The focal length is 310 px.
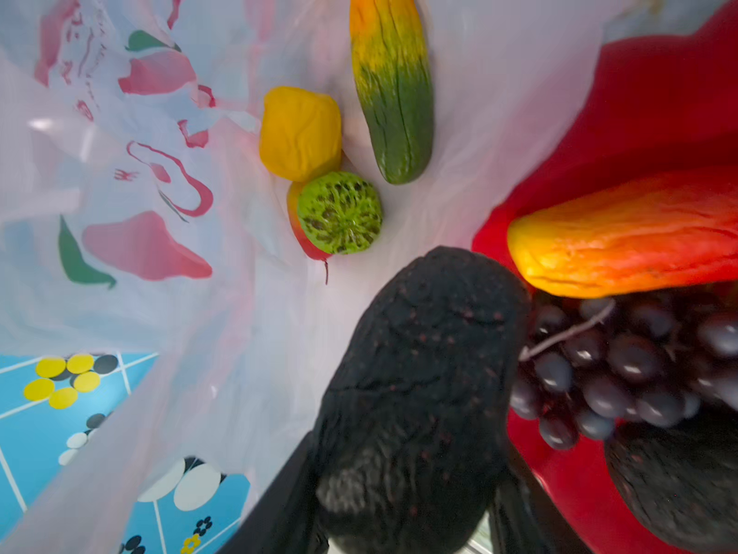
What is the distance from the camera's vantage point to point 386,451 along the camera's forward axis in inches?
2.77

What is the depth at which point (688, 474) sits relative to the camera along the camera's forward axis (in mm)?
124

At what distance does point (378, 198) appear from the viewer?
0.908 ft

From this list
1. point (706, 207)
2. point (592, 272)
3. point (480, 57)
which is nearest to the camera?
point (706, 207)

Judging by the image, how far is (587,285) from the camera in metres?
0.14

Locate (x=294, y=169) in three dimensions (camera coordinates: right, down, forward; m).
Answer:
(-0.063, -0.087, 0.271)

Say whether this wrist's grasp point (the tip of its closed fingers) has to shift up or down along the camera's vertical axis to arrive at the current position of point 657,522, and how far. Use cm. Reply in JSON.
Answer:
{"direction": "down", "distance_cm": 5.6}

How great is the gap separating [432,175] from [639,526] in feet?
0.77

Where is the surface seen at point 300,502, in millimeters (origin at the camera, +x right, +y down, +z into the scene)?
(-16, 49, 74)

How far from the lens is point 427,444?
2.72 inches

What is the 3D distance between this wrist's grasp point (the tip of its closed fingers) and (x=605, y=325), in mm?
116

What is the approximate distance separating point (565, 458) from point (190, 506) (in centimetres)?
68.9

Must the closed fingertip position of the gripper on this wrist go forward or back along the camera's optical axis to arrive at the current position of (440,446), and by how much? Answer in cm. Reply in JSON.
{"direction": "back", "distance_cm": 2.7}

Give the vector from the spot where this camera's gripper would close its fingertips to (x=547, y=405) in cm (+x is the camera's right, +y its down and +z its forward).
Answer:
(8.6, 1.4, 6.2)

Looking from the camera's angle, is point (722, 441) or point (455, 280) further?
point (722, 441)

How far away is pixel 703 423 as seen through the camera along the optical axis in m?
0.13

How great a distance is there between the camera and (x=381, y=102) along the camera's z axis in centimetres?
20.4

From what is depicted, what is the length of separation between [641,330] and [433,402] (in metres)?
0.12

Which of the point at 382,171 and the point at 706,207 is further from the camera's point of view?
the point at 382,171

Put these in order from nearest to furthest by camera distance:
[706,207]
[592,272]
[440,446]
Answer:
[440,446], [706,207], [592,272]

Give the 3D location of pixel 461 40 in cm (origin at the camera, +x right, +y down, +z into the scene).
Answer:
(6.1, -14.4, 19.6)

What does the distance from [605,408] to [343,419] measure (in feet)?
0.40

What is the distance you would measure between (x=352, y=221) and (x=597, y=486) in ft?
0.75

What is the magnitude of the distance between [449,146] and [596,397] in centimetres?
17.0

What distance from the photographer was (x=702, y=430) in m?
0.13

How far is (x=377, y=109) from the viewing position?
0.678 feet

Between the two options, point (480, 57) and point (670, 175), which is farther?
point (480, 57)
